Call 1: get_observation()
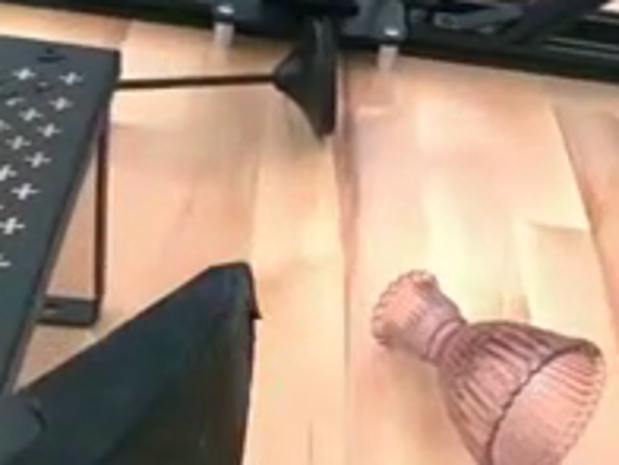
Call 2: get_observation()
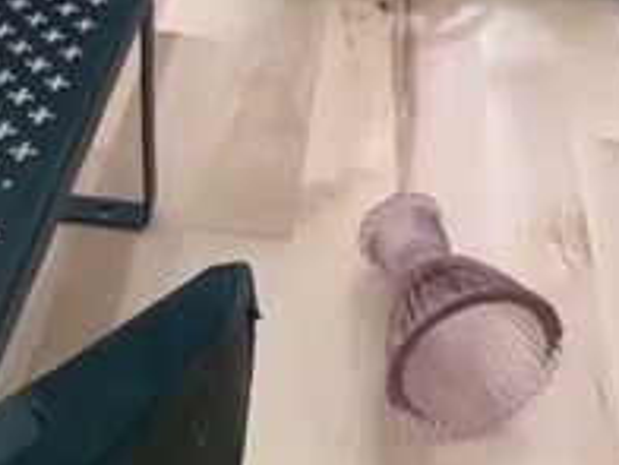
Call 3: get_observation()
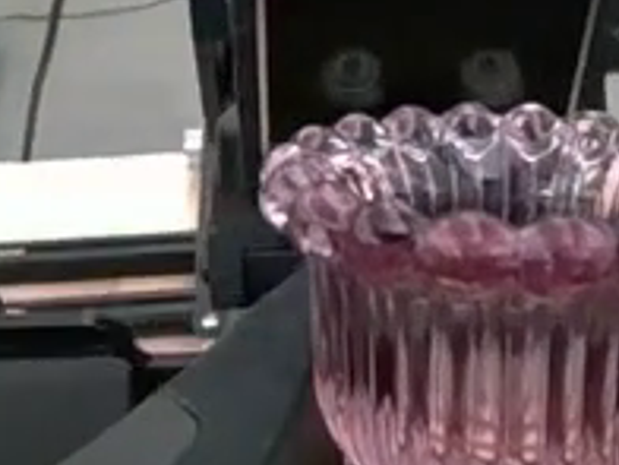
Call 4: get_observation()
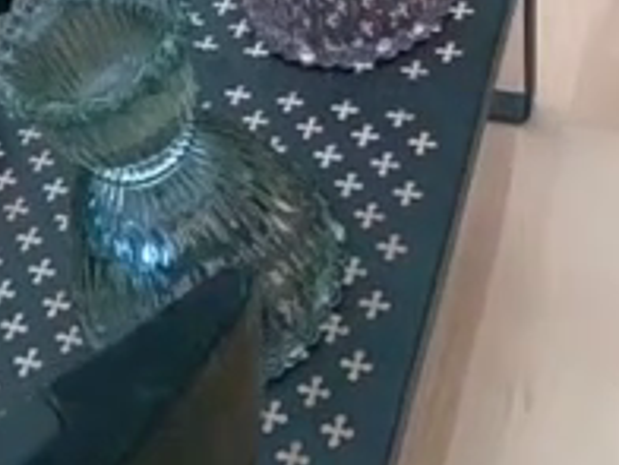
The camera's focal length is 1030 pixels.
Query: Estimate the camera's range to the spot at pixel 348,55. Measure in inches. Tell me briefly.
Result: Depth: 11 inches.
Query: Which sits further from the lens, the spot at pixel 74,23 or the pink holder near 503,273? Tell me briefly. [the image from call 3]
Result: It would be the spot at pixel 74,23.
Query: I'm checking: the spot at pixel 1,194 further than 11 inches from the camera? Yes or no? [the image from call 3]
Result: yes
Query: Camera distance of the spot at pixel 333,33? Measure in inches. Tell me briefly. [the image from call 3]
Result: 5 inches or so.
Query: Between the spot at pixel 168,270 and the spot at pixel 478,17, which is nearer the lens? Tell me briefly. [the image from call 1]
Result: I'd say the spot at pixel 168,270.
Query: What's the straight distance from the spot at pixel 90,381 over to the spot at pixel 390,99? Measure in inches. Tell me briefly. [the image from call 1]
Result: Close to 22 inches.
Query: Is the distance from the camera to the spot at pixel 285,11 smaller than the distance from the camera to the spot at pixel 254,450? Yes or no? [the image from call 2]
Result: no
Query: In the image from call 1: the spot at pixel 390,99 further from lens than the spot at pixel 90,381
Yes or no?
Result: yes
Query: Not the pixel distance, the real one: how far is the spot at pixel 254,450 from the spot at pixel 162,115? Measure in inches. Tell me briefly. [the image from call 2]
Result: Around 8 inches.
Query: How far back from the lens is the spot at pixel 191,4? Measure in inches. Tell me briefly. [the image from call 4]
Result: About 12 inches.
